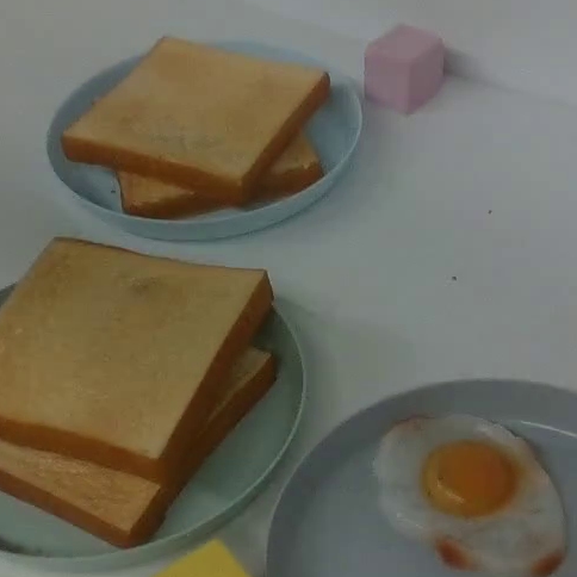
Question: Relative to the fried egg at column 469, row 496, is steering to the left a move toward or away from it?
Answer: away from

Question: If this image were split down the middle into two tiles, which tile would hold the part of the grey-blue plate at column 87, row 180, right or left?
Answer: left

